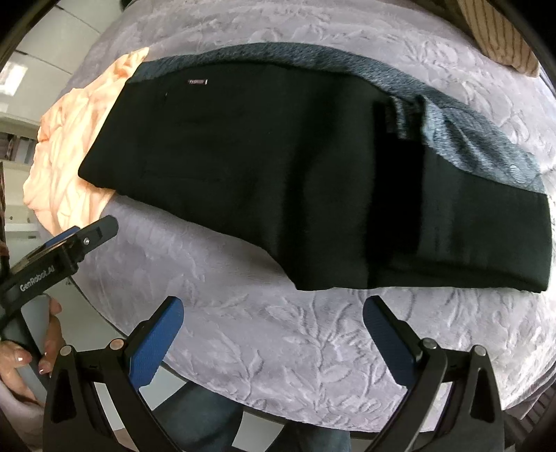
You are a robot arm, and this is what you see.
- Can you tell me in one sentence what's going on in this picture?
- A black garment lies partly folded on a grey quilted surface in front of a gripper with blue-padded fingers, with a peach cloth and someone's hand at the left.
- Tell me the distance from the camera to the spot at <420, 204>. Reply in plain English.
- 4.6 inches.
- How distant is the spot at <255, 65> from the black pants located at <278, 167>? Reply in plain English.
- About 4.5 inches apart.
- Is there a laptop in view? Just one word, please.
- No
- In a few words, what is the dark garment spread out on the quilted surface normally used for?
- Wearing as clothing
- What's the depth of the black pants located at <278, 167> in this frame? Reply in plain English.
- Somewhere near 6.3 inches.
